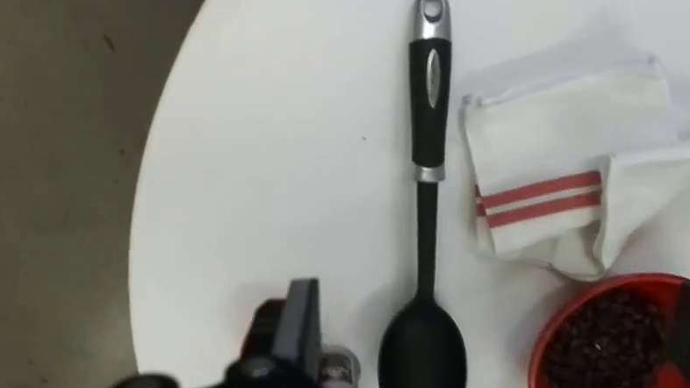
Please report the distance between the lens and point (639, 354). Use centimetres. 47.0 centimetres.
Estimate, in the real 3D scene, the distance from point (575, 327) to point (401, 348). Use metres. 0.130 metres.
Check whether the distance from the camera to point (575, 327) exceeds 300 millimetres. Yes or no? Yes.
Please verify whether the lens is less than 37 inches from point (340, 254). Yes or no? Yes.
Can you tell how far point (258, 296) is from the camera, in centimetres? 53.2 centimetres.
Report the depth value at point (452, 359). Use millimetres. 479 millimetres.
